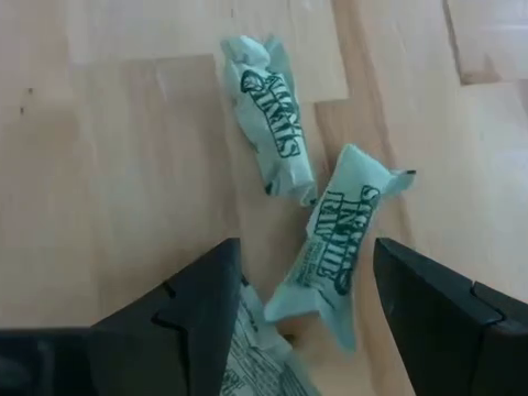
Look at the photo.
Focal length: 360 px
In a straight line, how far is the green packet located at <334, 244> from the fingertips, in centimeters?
0.9 centimeters
